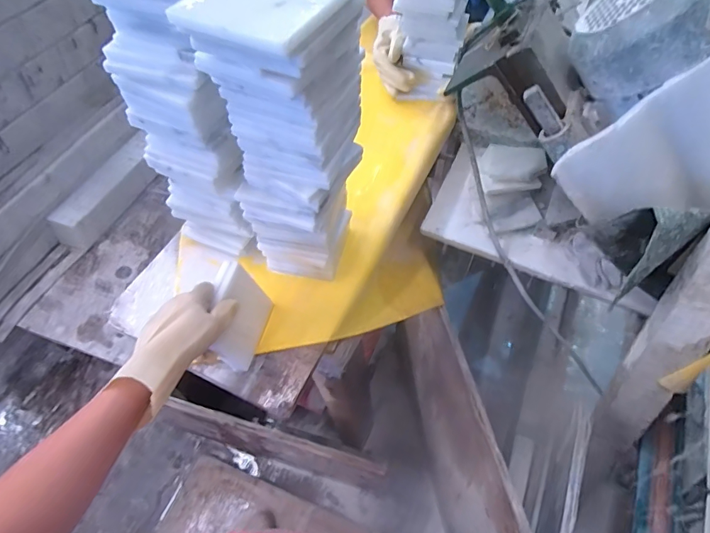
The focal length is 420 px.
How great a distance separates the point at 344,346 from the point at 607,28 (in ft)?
1.711

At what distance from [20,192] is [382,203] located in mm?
1149

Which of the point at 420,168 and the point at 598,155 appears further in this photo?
the point at 420,168

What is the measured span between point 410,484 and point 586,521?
1.464 ft

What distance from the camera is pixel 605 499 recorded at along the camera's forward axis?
112.9cm

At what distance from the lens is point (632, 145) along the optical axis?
0.477m

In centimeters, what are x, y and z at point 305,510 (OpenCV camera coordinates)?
(-12.2, 60.9, 110.4)

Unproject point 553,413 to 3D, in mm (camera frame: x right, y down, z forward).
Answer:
(520, 380, 1124)

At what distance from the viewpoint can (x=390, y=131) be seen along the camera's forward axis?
79.0 centimetres

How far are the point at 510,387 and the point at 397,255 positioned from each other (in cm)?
71.6

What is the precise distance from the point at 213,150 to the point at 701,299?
2.032 feet

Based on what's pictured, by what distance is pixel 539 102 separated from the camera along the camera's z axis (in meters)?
0.495

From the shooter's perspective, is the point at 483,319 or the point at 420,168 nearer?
the point at 420,168

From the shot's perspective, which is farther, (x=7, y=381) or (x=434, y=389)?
(x=7, y=381)

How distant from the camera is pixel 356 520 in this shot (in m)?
1.158

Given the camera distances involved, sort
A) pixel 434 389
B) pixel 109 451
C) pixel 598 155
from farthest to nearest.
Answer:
pixel 434 389 > pixel 598 155 > pixel 109 451

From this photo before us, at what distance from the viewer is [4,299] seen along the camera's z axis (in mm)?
1229

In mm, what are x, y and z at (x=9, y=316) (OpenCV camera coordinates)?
(-953, 136, 1198)

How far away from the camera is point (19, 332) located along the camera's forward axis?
1416 mm

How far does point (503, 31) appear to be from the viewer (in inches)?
21.03

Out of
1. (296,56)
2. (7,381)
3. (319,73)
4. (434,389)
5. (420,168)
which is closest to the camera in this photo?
(296,56)

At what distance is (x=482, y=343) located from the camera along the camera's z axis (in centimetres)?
138.2

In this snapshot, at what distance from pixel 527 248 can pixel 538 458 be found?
0.586 m
